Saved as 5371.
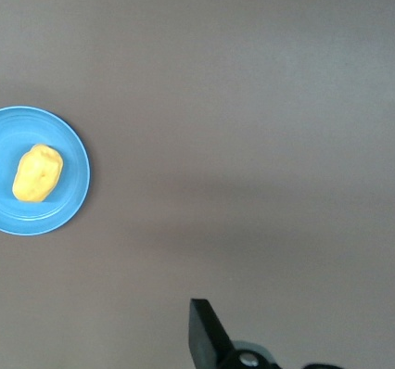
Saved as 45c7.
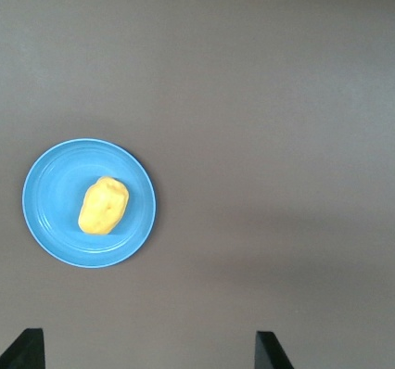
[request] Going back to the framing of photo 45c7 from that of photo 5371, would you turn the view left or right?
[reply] Left
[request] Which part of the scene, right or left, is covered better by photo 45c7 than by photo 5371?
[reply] Left
